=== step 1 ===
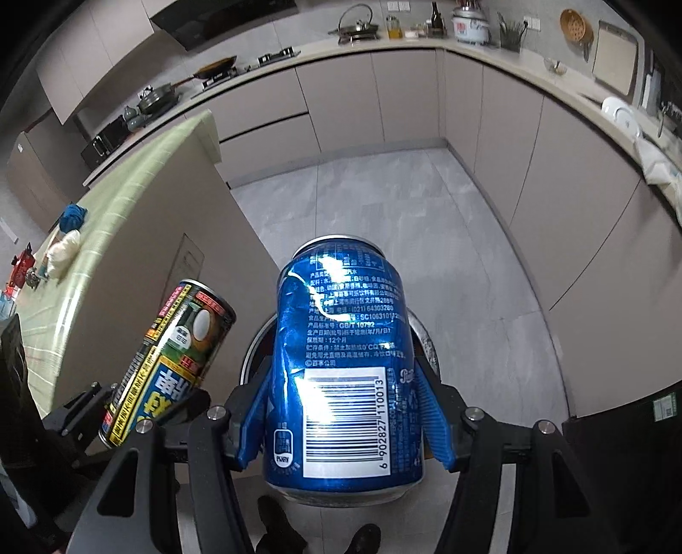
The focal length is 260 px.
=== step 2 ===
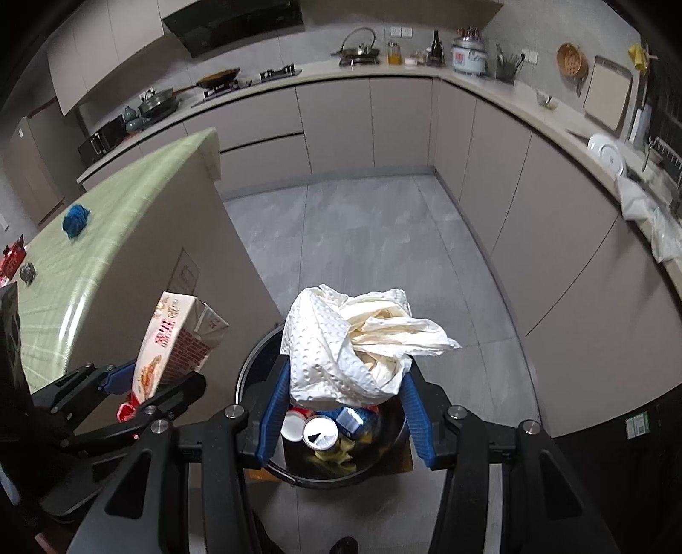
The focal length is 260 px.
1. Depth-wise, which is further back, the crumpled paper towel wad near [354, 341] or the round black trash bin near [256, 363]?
The round black trash bin.
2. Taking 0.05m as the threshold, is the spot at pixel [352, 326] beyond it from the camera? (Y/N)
Y.
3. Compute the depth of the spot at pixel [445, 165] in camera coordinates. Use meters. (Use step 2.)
1.406m.
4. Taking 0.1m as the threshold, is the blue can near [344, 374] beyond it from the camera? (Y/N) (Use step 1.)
N.
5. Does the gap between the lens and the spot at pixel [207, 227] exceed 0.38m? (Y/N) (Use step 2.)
Y.
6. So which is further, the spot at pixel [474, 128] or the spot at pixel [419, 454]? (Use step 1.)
The spot at pixel [474, 128].
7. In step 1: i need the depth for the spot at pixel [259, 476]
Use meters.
0.781m.
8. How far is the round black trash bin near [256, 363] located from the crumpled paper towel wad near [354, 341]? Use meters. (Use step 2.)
0.278m.
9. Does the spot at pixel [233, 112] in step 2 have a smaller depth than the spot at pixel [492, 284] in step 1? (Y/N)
N.
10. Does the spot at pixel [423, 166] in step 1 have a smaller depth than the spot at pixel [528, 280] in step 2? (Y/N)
N.
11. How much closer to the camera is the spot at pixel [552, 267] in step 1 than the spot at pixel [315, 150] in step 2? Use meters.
0.776m.
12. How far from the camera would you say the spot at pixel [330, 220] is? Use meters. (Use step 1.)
1.348m.
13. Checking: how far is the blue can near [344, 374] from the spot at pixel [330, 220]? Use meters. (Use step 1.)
1.329m.
